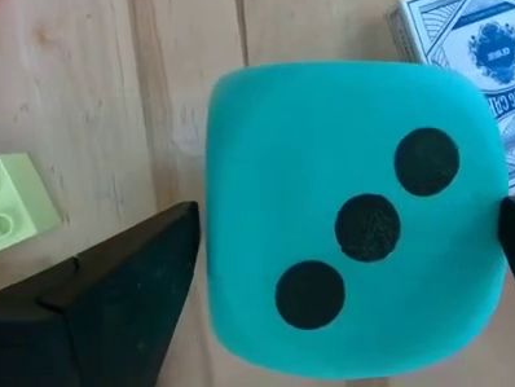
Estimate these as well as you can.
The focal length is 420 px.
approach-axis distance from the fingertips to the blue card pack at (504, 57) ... 8.3 centimetres.
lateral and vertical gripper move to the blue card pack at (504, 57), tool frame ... 6.6 centimetres to the right, 3.1 centimetres up.
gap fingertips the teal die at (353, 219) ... 0.6 centimetres.
